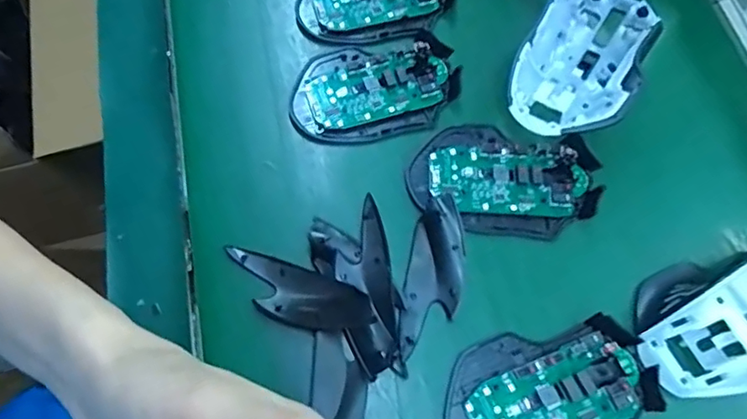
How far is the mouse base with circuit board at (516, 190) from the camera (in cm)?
35.2
